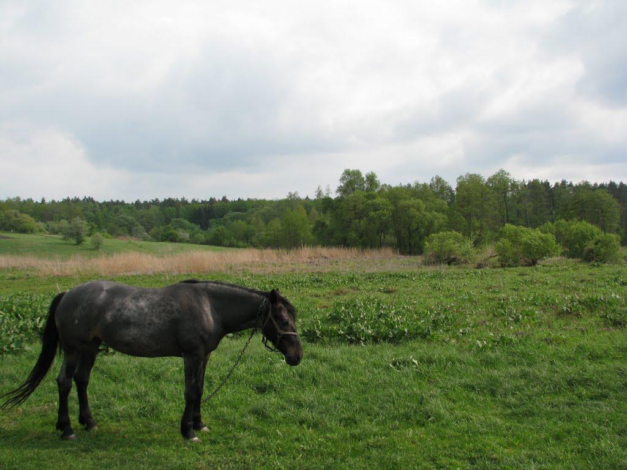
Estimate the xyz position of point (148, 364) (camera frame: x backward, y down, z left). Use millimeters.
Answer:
(-7379, 2464, 3140)

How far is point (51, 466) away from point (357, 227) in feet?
157

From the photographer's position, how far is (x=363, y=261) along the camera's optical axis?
114 ft

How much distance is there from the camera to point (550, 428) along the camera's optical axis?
4652 millimetres

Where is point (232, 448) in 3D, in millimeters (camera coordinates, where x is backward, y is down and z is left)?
(-4477, 2464, 930)

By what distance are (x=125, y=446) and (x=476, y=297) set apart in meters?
11.3

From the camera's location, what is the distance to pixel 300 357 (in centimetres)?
471

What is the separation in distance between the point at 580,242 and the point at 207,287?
32095mm

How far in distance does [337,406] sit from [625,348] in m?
5.65

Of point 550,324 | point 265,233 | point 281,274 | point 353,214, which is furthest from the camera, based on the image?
point 265,233

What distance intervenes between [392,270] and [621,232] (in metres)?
54.6

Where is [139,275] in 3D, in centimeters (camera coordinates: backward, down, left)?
(-2381, 246, 1066)

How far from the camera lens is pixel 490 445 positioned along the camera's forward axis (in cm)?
432

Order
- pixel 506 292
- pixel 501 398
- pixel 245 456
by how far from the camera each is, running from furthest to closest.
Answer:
pixel 506 292 > pixel 501 398 > pixel 245 456

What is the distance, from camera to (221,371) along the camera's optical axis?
6.93m

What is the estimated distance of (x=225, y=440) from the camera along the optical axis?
4652 millimetres

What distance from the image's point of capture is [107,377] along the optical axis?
22.4ft

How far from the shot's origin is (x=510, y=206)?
63938 mm

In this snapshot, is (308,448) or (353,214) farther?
(353,214)

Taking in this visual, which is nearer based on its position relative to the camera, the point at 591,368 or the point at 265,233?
the point at 591,368

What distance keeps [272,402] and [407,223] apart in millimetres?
46404

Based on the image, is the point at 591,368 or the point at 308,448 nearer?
the point at 308,448

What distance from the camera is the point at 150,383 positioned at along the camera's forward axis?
646 centimetres
